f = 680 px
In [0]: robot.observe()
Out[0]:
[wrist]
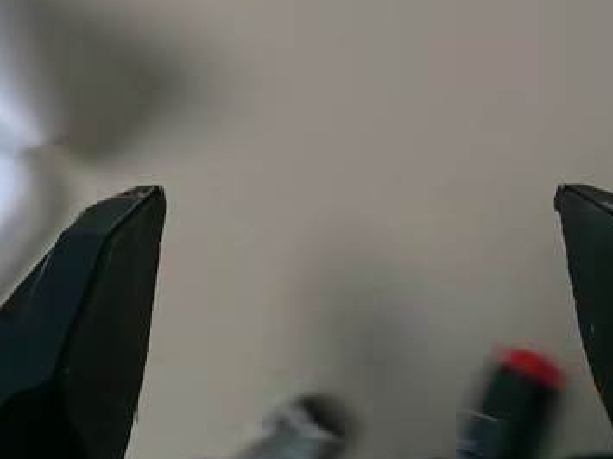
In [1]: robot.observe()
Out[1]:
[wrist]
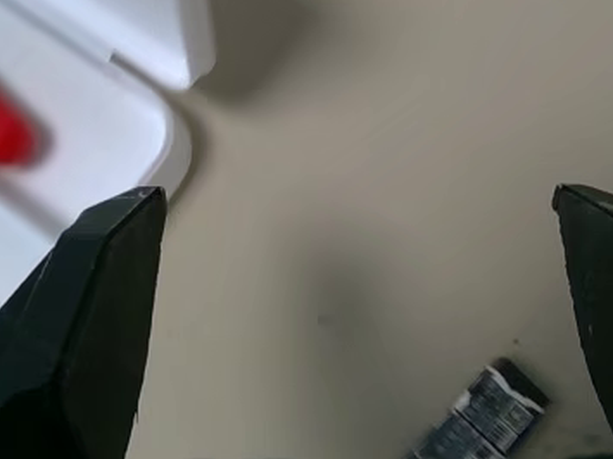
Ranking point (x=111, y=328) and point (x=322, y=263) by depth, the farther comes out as point (x=322, y=263).
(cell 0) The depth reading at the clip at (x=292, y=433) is 18 centimetres.
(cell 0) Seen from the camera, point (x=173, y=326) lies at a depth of 20 centimetres.
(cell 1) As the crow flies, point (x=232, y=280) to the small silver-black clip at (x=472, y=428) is 7 centimetres.
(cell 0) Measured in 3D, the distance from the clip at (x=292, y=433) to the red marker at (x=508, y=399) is 6 centimetres.
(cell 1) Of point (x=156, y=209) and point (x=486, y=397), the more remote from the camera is point (x=486, y=397).
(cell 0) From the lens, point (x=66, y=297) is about 9 centimetres away.
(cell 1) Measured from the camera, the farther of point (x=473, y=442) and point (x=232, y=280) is point (x=232, y=280).
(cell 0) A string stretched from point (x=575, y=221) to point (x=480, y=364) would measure 8 centimetres.
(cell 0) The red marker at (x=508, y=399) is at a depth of 18 centimetres.
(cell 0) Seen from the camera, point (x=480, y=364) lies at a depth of 19 centimetres.
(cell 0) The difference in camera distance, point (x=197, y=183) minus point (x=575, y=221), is 10 centimetres.
